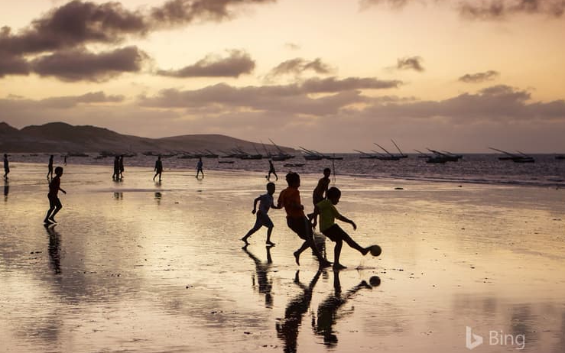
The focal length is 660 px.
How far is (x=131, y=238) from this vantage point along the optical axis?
1559 centimetres

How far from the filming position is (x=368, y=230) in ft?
57.9

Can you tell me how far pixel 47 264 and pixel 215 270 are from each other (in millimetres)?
3124

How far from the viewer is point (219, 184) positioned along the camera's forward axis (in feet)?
141

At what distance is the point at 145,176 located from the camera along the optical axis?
181 feet

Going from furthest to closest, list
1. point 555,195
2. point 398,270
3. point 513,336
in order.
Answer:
point 555,195 > point 398,270 > point 513,336

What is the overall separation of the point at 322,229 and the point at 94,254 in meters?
4.64

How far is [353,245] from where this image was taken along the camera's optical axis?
1188cm

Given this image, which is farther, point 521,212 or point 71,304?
point 521,212

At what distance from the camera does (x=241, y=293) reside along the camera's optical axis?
376 inches

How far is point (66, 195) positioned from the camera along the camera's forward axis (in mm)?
30043

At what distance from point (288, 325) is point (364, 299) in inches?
73.2

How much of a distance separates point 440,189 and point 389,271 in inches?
1116

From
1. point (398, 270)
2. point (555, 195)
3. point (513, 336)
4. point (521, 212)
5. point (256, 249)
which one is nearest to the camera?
point (513, 336)

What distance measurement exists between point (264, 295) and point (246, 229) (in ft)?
27.3

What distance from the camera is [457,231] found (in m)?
17.4

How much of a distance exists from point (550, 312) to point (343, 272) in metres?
3.76

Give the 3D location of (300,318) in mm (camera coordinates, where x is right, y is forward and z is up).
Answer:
(217, 8099, -1748)

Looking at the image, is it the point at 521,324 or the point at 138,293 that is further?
the point at 138,293

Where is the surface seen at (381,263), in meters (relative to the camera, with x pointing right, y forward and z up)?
(1.85, 12.26, -1.63)

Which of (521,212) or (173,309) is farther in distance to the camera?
(521,212)

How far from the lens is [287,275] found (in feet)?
36.2

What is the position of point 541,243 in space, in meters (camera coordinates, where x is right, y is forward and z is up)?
(5.98, 15.28, -1.55)
